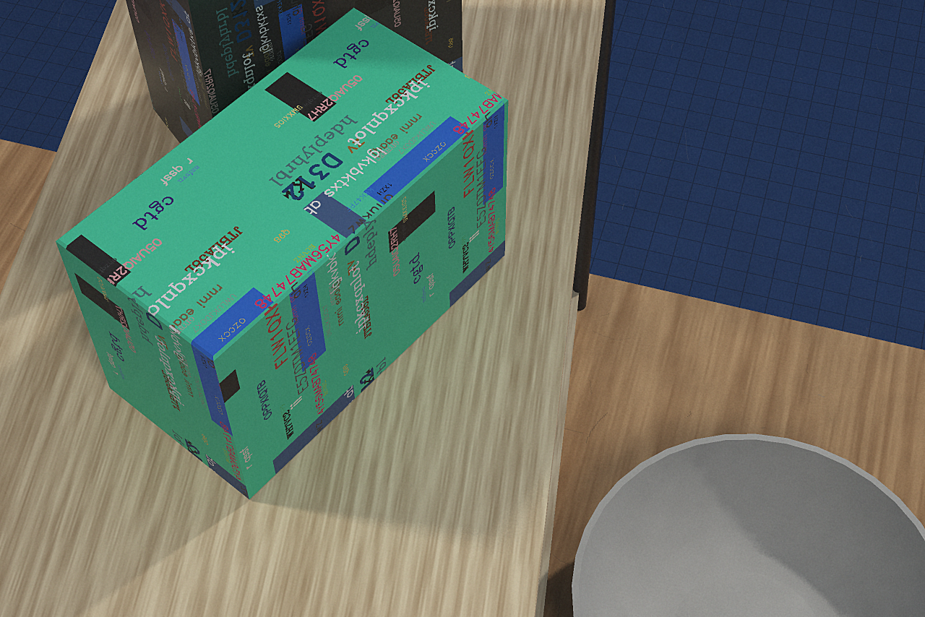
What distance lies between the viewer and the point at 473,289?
0.492 meters

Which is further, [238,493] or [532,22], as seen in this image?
[532,22]

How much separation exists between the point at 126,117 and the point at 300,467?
0.536ft

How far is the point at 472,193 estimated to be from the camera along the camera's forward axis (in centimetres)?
45.4

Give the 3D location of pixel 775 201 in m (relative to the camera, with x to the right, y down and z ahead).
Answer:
(0.394, -0.134, 1.868)

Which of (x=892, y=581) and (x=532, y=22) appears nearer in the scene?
(x=532, y=22)

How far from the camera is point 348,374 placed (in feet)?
1.488

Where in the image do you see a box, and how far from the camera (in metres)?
[294, 246], 0.407 metres

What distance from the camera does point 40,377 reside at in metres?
0.473

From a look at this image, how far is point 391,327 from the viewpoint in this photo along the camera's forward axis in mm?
460

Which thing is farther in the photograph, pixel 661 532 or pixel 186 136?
pixel 661 532

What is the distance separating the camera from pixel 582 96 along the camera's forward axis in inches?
21.40

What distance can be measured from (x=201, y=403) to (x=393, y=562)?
0.073 m

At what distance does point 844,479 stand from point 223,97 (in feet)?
1.126

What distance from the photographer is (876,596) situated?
0.655 m

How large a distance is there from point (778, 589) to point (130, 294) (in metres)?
0.382

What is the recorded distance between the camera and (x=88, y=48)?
6.694ft

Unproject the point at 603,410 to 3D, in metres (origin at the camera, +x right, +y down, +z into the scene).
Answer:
(0.070, 0.050, 0.733)
